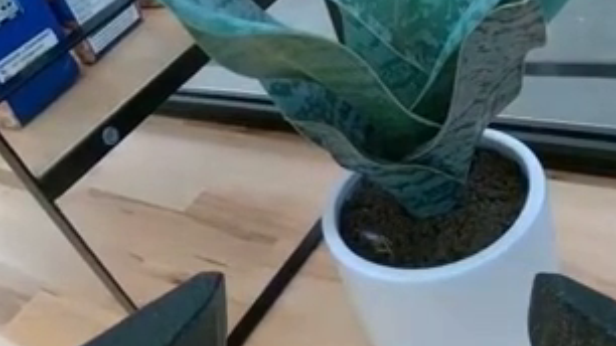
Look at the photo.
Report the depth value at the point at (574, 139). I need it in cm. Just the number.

36.5

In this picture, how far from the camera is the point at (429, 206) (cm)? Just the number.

27.2

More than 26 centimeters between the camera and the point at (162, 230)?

yes

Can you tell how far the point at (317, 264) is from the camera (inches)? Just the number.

14.9

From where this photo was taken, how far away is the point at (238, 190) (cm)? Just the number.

46.1

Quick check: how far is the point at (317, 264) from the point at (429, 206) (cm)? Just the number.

12.2

